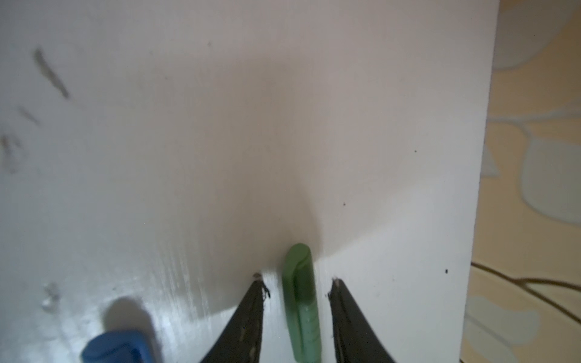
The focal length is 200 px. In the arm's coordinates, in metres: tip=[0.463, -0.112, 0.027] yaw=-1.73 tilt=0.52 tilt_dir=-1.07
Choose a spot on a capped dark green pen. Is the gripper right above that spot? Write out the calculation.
Capped dark green pen: pixel (300, 301)
Where the gripper would land: (294, 291)
Error right in the picture ≈ 0.002 m
Error up in the picture ≈ -0.006 m
Picture right, in the arm's axes = (cos(yaw), sin(yaw)) = (cos(-1.73), sin(-1.73)) = (-0.159, -0.987)
Picture up, in the arm's axes = (-sin(yaw), cos(yaw)) = (0.987, -0.159)
Move = error right * picture right + error up * picture up = 0.002 * (-0.159, -0.987) + (-0.006) * (0.987, -0.159) = (-0.006, -0.001) m
New position = tip + move = (0.463, -0.112) + (-0.006, -0.001) = (0.457, -0.113) m
Distance to move = sqrt((-0.006)^2 + (-0.001)^2) = 0.006 m
Lined up (within 0.02 m)? 0.006 < 0.02, so yes
